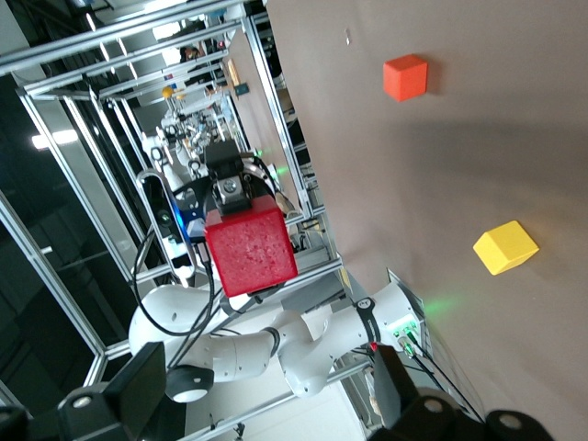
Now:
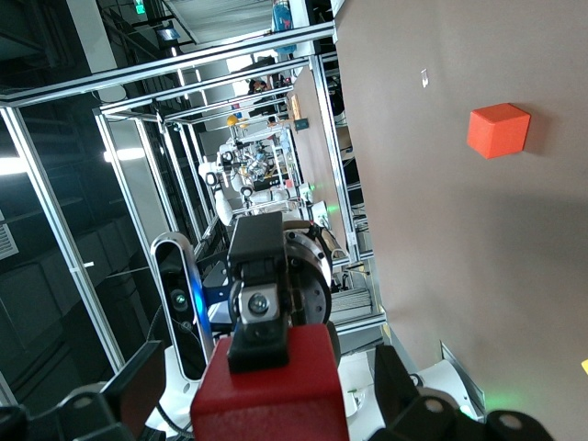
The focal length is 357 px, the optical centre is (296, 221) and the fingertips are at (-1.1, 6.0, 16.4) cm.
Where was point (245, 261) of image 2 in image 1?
[217, 166]
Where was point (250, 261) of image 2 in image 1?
[220, 165]
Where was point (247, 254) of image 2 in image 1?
[217, 160]
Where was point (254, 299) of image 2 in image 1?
[226, 184]
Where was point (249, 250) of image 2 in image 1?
[218, 158]
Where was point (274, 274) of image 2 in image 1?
[236, 171]
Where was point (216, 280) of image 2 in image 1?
[188, 205]
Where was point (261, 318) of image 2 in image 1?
[232, 193]
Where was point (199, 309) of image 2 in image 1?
[181, 224]
